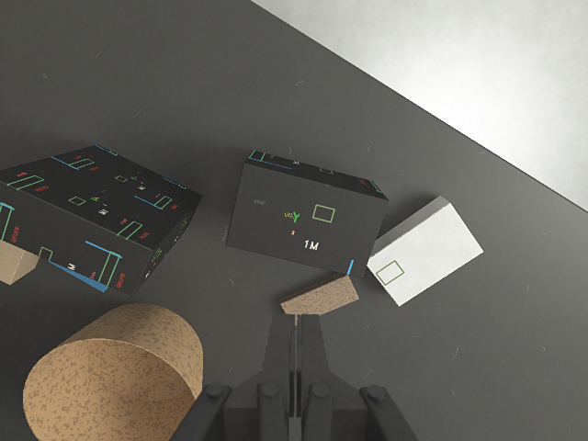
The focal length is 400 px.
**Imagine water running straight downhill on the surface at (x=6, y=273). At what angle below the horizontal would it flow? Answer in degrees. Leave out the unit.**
0

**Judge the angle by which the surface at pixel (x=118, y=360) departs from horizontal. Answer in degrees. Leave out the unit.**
0

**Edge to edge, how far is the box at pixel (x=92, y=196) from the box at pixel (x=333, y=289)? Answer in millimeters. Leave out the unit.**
142

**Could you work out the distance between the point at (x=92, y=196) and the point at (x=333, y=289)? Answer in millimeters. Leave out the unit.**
279

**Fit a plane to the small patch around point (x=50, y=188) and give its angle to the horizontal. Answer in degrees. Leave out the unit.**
90

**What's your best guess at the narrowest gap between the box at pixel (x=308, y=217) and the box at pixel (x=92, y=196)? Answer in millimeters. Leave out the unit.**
44

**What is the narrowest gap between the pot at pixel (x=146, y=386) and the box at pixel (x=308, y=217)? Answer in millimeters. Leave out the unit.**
133

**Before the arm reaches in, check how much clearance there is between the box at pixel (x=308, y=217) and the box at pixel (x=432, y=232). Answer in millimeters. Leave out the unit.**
12

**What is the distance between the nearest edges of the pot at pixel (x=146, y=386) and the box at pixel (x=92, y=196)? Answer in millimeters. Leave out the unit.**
95

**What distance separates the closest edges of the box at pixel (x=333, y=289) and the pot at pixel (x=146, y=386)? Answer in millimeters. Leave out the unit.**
115

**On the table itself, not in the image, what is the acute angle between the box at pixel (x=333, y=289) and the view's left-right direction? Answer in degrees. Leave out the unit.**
26

